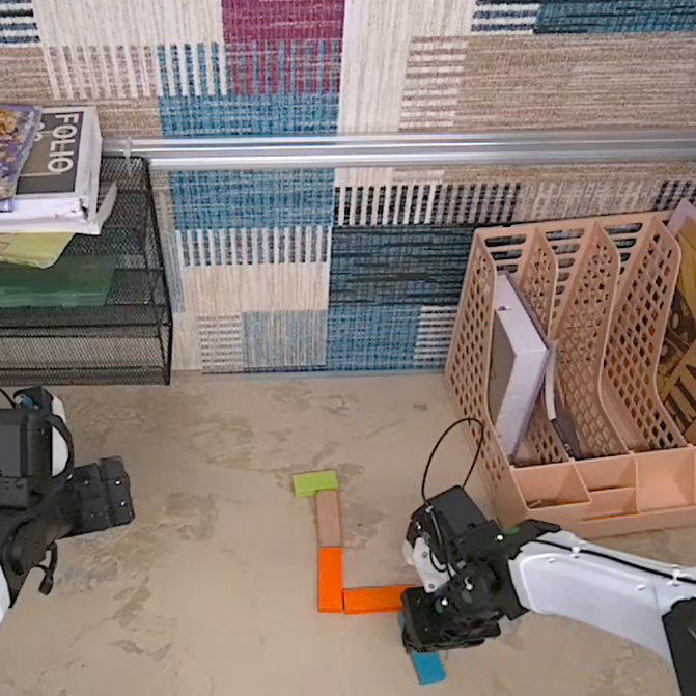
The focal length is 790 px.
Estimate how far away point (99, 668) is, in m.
0.935
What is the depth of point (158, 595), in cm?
99.5
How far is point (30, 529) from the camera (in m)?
0.605
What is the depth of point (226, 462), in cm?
113.1
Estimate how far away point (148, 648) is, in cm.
94.9
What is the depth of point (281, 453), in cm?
114.6
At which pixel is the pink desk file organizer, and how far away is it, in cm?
(568, 411), 115.0 cm
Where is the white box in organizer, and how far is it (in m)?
(518, 352), 0.960 m
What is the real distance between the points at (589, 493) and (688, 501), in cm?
16.0
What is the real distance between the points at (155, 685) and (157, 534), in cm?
21.0
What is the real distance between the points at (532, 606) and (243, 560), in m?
0.435
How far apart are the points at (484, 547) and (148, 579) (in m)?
0.466
